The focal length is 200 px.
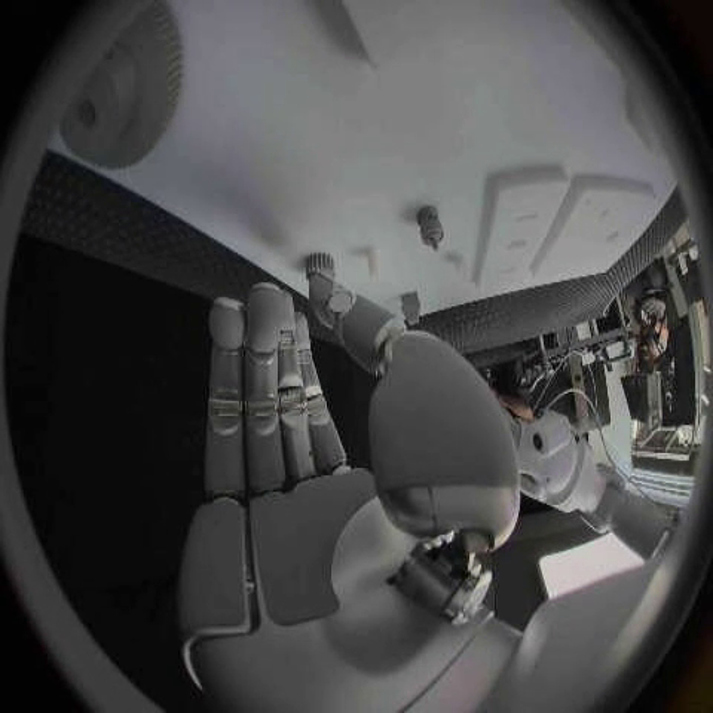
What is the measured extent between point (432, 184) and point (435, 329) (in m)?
0.254

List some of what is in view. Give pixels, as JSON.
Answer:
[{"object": "small peg", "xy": [315, 266]}]

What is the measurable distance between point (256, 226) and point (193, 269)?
0.068 m

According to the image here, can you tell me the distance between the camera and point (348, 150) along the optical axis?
70 mm

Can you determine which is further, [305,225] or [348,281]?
[348,281]

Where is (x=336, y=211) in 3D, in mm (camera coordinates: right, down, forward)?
(-8, -64, 101)

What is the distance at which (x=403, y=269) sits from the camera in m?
0.158

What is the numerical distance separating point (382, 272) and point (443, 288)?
0.251 feet

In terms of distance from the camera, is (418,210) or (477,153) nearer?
(477,153)

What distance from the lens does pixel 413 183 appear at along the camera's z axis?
0.281 ft

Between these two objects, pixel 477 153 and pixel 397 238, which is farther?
pixel 397 238

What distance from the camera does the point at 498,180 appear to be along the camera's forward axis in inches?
2.92

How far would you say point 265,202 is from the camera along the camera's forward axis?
87 mm

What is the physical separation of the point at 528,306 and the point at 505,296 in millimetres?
85

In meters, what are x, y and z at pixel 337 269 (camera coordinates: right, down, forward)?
(-0.010, -0.054, 0.150)

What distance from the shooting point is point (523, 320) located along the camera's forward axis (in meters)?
0.305

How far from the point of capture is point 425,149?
0.068m

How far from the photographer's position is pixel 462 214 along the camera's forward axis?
4.02 inches
